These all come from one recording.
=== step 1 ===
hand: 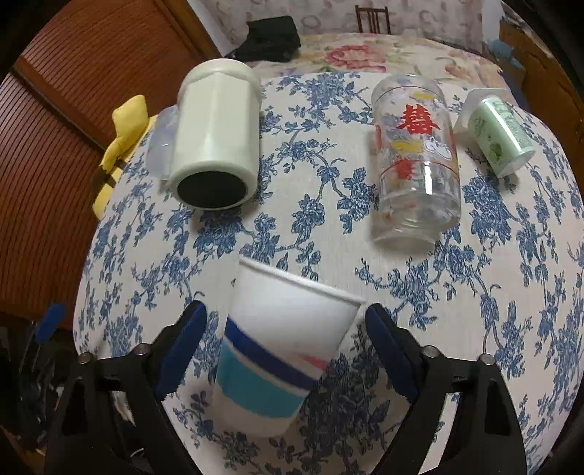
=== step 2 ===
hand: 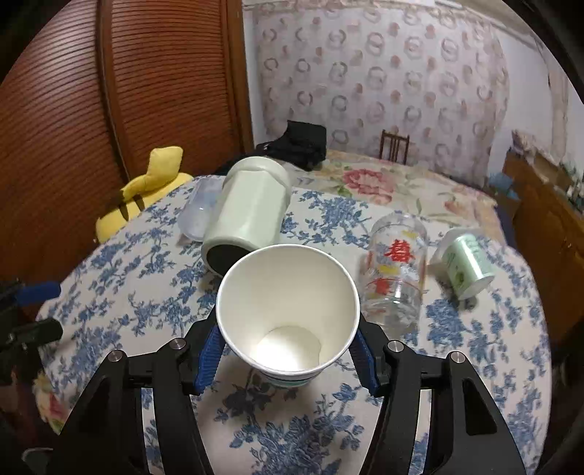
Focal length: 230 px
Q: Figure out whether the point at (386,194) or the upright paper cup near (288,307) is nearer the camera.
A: upright paper cup near (288,307)
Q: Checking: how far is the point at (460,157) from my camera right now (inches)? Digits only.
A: 53.7
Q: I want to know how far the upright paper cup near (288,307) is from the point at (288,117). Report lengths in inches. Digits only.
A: 84.2
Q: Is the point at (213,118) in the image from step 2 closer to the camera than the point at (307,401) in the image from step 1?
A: no
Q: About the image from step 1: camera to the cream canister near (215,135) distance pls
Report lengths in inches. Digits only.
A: 5.3
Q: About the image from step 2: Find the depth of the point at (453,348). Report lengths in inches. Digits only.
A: 5.8
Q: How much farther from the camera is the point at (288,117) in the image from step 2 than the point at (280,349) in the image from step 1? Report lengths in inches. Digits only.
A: 71.3
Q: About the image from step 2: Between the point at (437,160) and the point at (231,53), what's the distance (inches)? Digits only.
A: 68.5
